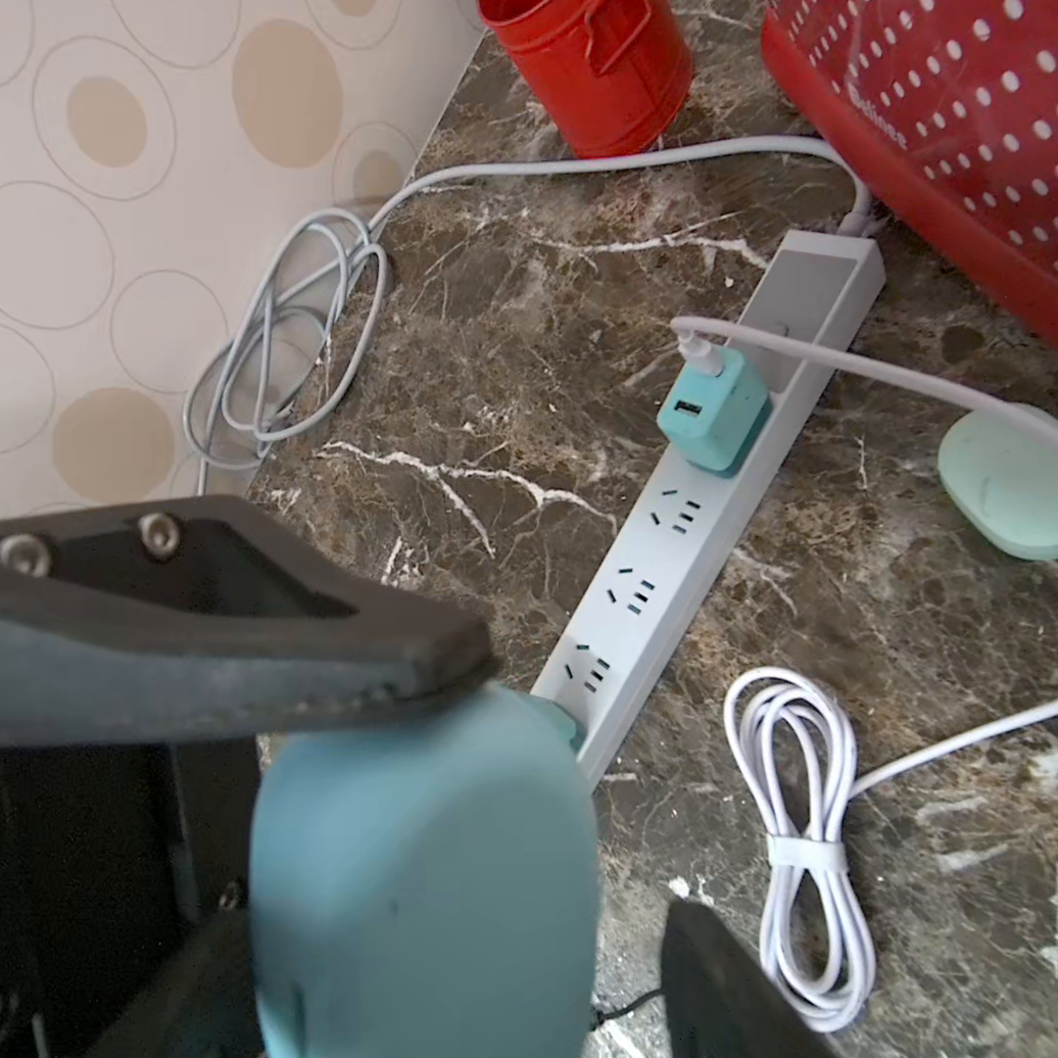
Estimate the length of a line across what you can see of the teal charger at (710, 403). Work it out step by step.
Real size: about 4.0 cm
Opposite edges: (674, 384), (754, 427)
Size in the image = sqrt((754 - 674)^2 + (427 - 384)^2) = 91 px
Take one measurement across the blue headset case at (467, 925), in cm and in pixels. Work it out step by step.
Real size: about 4.2 cm
Opposite edges: (249, 925), (597, 925)
Size in the image = 597 - 249 = 348 px
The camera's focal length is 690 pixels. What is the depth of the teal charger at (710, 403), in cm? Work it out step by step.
Depth = focal length * real size / size in the image = 690 * 4.0 / 91 = 30.3 cm
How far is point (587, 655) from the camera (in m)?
0.343
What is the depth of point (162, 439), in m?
0.662
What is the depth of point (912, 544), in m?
0.296
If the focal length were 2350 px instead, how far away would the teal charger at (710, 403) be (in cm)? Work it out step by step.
Depth = focal length * real size / size in the image = 2350 * 4.0 / 91 = 103.3 cm
